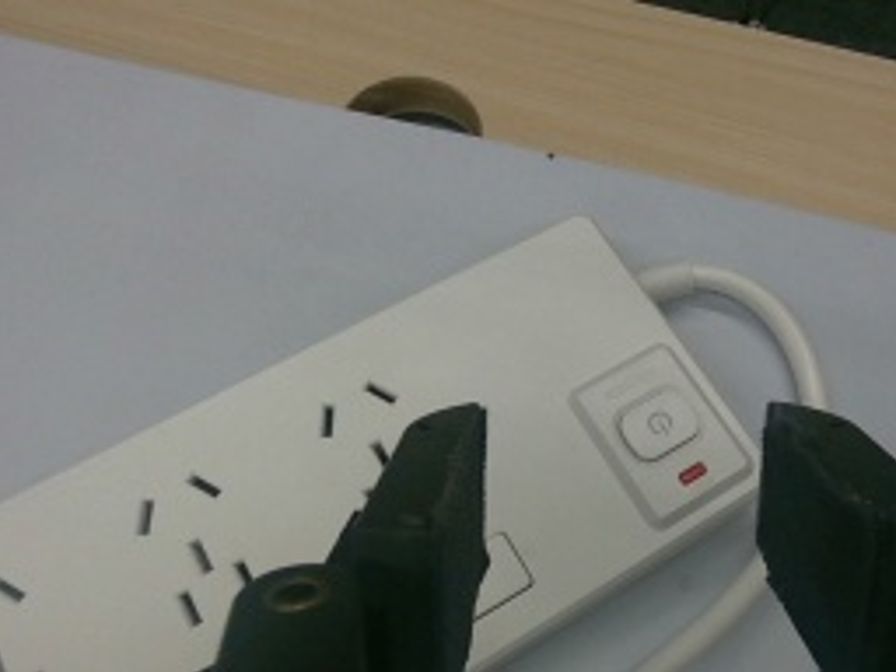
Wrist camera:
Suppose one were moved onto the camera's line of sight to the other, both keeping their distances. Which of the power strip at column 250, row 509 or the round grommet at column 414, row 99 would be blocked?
the round grommet
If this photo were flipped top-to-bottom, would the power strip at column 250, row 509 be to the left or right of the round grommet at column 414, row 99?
left
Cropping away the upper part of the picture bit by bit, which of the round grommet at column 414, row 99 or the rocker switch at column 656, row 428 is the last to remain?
the rocker switch
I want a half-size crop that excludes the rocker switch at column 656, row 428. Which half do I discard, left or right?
right
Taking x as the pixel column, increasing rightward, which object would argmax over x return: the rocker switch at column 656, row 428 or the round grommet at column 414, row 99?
the rocker switch
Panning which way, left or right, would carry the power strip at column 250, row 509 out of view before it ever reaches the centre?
right
